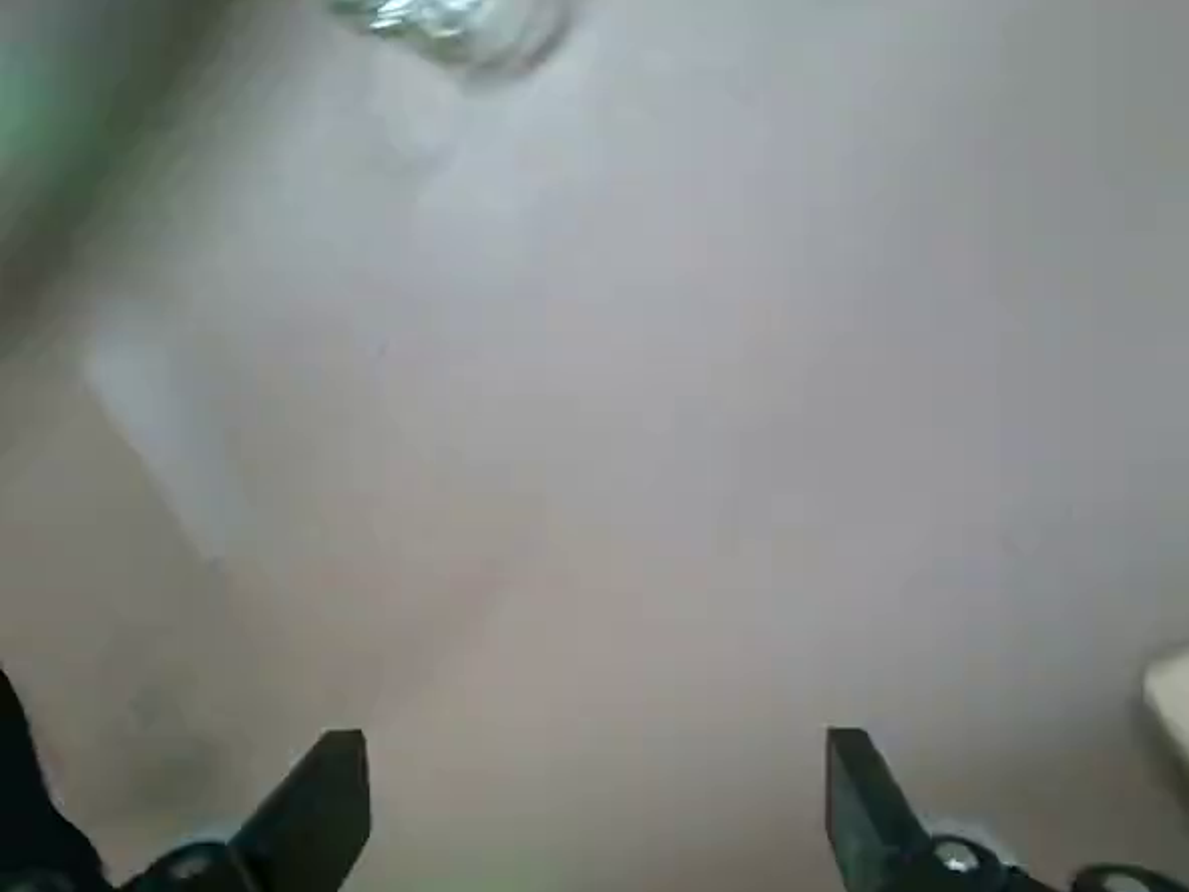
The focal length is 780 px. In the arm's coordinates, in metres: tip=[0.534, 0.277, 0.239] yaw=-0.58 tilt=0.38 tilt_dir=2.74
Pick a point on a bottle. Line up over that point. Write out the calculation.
Bottle: at (446, 9)
Spot straight below the gripper: (809, 491)
Gap right in the picture ≈ -0.188 m
Gap up in the picture ≈ 0.239 m
Picture right, in the arm's axes = (cos(yaw), sin(yaw)) = (cos(-0.58), sin(-0.58)) = (0.836, -0.548)
Picture up, in the arm's axes = (-sin(yaw), cos(yaw)) = (0.548, 0.836)
Move = gap right × picture right + gap up × picture up = -0.188 × (0.836, -0.548) + 0.239 × (0.548, 0.836) = (-0.026, 0.303) m
New position = tip + move = (0.534, 0.277) + (-0.026, 0.303) = (0.508, 0.580) m
Length of the move = √((-0.026)² + 0.303²) = 0.304 m
Lined up to begin with (within 0.02 m)? 0.304 ≥ 0.02, so no
